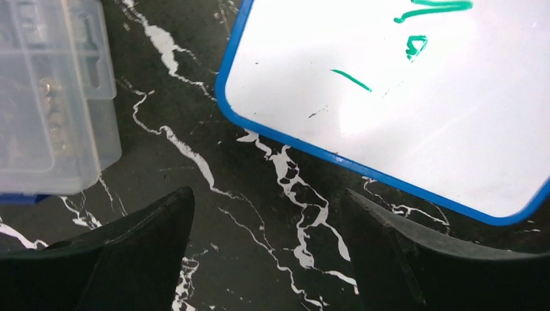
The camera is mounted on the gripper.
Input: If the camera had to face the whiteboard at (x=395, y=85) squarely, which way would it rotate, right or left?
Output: Right
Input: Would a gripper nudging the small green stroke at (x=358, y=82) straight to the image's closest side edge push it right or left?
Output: Right
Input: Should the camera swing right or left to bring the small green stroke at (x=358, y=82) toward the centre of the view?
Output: Right
